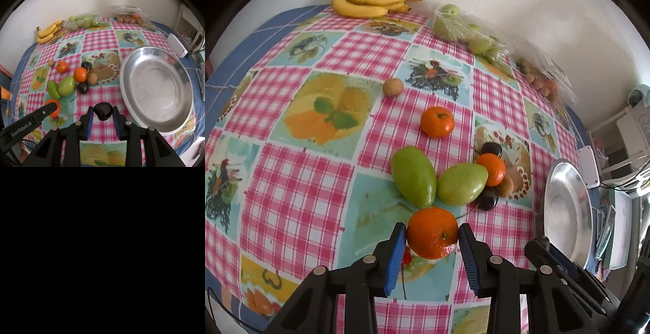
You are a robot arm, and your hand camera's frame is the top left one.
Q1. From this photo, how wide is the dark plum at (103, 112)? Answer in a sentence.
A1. The estimated width of the dark plum at (103, 112) is 2.7 cm.

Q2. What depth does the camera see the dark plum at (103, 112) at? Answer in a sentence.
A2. The camera sees the dark plum at (103, 112) at a depth of 11.0 cm.

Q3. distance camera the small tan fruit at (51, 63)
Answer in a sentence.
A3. The small tan fruit at (51, 63) appears at a camera distance of 22.7 cm.

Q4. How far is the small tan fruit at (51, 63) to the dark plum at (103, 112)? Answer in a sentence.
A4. The vector from the small tan fruit at (51, 63) to the dark plum at (103, 112) has a length of 24.8 cm.

